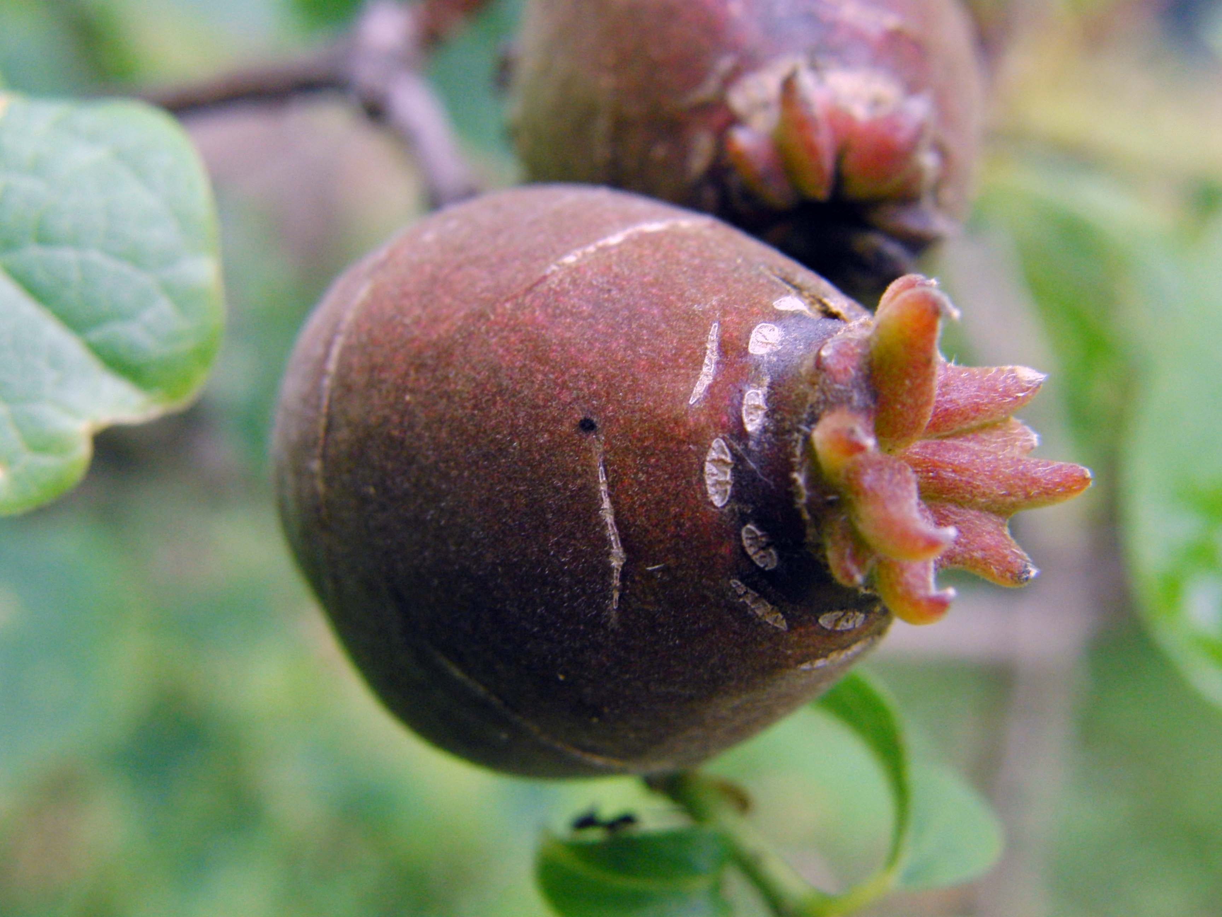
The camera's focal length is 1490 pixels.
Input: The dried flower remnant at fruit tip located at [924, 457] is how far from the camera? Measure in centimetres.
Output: 7.6 cm from the camera.
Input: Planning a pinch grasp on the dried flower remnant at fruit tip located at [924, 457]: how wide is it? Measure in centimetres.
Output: Best guess: 1.7 cm.
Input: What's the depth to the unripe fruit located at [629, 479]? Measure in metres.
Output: Close to 0.076 m.
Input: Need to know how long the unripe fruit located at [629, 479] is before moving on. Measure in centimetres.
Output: That's around 4.2 cm.
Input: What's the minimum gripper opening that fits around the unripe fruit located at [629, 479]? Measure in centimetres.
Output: About 3.0 cm across.
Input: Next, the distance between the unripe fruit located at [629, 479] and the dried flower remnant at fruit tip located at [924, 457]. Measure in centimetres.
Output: About 1.5 cm apart.
